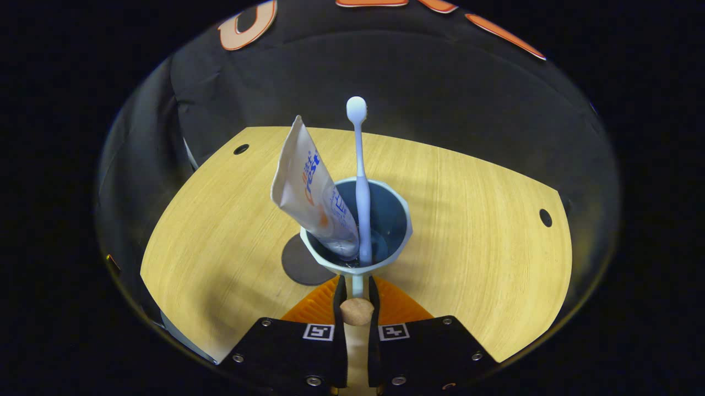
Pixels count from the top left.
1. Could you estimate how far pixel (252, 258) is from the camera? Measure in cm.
19.7cm
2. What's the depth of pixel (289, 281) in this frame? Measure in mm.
179mm
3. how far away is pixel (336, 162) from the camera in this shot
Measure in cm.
30.6cm
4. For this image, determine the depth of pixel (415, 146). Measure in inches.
12.7in
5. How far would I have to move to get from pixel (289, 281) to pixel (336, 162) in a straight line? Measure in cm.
23.0cm
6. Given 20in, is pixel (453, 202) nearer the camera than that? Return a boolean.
true
